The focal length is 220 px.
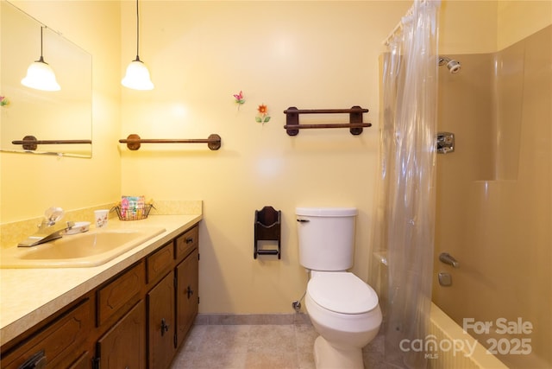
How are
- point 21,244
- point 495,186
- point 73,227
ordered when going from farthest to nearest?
1. point 495,186
2. point 73,227
3. point 21,244

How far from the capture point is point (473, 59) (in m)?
1.55

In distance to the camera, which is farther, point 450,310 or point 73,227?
point 450,310

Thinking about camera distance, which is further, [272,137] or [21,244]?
[272,137]

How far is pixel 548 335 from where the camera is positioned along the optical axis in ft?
3.88

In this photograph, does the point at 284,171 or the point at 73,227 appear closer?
the point at 73,227

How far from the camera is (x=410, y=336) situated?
3.99 feet

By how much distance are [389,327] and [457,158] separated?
119cm

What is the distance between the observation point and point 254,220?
1.63m

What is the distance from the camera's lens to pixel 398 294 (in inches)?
51.0

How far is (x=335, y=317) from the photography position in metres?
1.04

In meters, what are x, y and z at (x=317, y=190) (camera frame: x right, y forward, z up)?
(0.31, 1.66, -0.04)

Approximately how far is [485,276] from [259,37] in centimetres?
224

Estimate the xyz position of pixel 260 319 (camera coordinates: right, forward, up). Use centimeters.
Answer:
(-12, 167, -101)

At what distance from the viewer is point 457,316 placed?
4.84ft

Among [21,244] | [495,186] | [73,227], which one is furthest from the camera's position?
[495,186]

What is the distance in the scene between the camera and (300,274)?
5.49 ft

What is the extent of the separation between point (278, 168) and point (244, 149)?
283mm

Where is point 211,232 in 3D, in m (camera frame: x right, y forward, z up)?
(-0.48, 1.68, -0.36)

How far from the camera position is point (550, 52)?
4.08ft

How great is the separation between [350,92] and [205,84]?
107 centimetres

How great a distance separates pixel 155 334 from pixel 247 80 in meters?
1.63

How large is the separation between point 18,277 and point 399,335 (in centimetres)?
169
